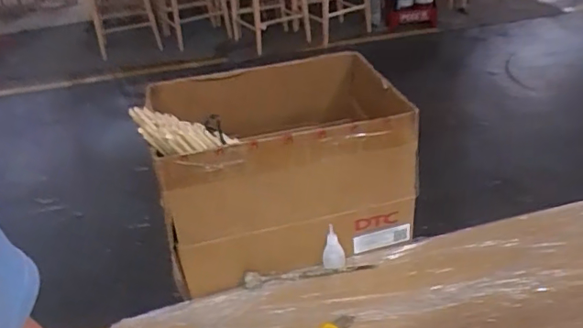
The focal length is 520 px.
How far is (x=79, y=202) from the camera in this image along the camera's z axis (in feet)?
8.279

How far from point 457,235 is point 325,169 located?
0.892 ft

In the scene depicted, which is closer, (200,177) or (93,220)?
(200,177)

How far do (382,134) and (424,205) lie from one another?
1.566m

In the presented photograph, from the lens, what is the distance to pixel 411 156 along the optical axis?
31.41 inches

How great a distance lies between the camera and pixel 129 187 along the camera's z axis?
8.488 feet

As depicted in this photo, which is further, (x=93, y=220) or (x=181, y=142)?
(x=93, y=220)

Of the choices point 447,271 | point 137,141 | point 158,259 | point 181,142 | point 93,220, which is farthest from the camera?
point 137,141

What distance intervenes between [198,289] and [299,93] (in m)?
0.449

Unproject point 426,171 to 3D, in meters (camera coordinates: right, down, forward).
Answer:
(0.622, 0.036, 2.382)

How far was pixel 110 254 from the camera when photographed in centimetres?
218.4

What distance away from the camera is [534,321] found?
71.2 centimetres

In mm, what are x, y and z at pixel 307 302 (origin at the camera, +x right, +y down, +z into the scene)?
(24, 209, 778)

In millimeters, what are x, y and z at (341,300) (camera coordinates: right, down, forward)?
(75, 204, 777)

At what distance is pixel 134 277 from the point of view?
2.045 meters

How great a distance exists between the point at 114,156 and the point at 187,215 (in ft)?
7.369

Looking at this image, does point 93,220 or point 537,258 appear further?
point 93,220

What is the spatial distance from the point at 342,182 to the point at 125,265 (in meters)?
1.564

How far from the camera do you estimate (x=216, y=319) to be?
2.512 ft

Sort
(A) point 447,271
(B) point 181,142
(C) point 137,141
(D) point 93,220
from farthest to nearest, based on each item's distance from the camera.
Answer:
1. (C) point 137,141
2. (D) point 93,220
3. (A) point 447,271
4. (B) point 181,142

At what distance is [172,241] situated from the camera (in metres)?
0.779

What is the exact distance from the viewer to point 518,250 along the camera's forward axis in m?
0.826

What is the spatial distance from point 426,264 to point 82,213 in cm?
203.2
